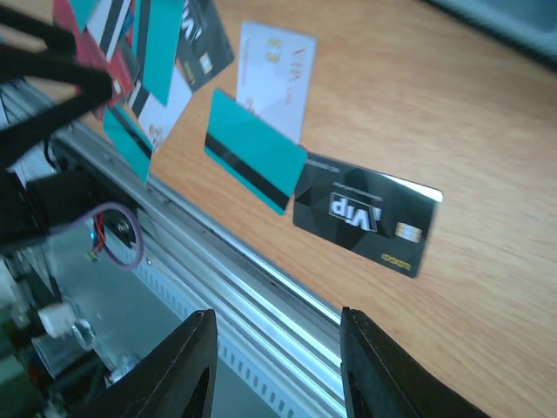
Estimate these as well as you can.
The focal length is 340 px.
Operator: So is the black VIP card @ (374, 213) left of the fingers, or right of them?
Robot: right
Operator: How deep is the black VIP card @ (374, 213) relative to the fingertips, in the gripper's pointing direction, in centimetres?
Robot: 9.7 centimetres
